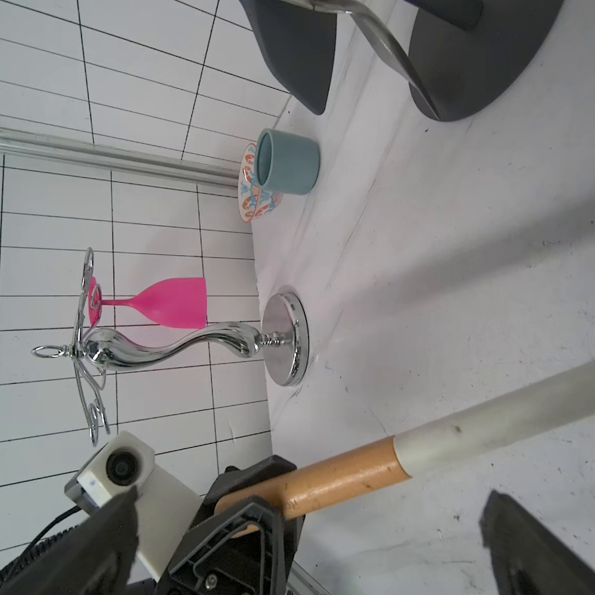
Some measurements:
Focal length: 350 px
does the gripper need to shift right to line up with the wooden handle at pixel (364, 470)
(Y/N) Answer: Y.
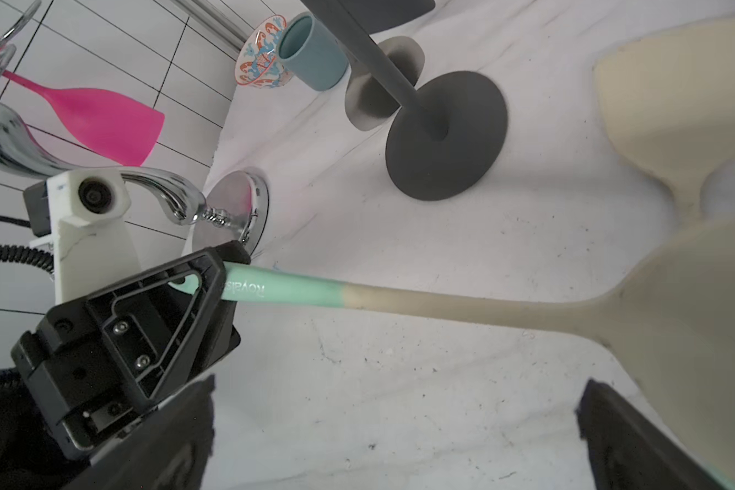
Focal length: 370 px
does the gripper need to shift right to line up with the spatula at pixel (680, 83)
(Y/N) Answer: Y.
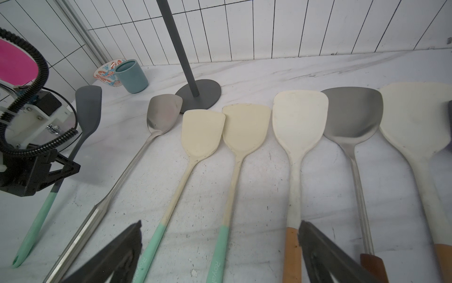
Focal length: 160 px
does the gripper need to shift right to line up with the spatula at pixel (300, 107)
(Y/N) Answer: Y.
